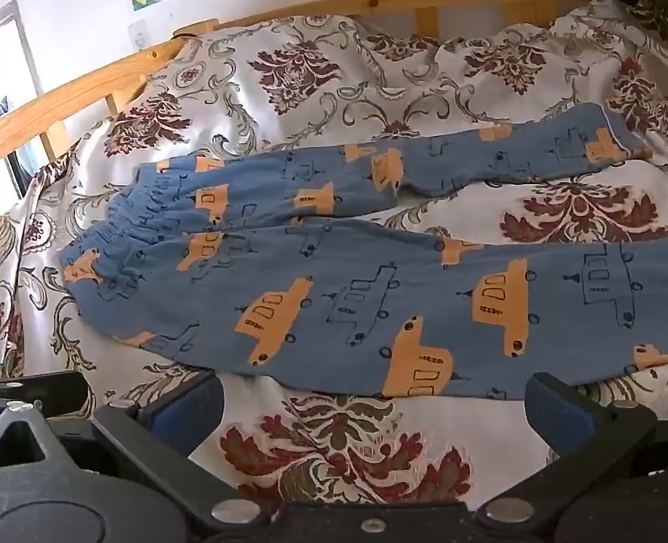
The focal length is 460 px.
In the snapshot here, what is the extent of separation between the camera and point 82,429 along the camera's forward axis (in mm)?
77

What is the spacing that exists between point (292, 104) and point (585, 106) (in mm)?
447

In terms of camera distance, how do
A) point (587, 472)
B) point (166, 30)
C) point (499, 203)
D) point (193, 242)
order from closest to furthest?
point (587, 472) → point (499, 203) → point (193, 242) → point (166, 30)

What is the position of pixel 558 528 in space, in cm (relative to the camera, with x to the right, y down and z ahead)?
(2.7, 3.3, 4.7)

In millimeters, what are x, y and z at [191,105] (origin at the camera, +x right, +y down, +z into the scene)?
(-231, -262, 690)

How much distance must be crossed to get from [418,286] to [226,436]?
18.4 centimetres

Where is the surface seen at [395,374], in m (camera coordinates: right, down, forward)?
(0.039, 0.066, 0.292)

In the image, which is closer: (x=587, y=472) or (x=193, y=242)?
(x=587, y=472)

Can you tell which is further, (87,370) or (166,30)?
(166,30)

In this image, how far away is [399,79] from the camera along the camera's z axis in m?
0.707

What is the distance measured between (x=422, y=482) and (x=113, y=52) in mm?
1327

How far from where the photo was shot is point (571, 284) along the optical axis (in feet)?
1.017

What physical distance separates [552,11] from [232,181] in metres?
0.747

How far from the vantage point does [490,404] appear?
25.1cm

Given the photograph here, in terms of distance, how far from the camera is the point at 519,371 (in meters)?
0.266

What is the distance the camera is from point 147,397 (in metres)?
0.309

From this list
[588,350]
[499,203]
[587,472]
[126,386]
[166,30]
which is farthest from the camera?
[166,30]

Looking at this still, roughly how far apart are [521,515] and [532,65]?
726 mm

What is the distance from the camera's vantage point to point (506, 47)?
2.167 ft

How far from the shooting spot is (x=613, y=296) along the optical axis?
286 mm

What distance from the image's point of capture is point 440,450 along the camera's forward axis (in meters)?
0.239

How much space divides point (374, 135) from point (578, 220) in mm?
364

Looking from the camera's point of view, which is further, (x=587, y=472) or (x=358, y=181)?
(x=358, y=181)
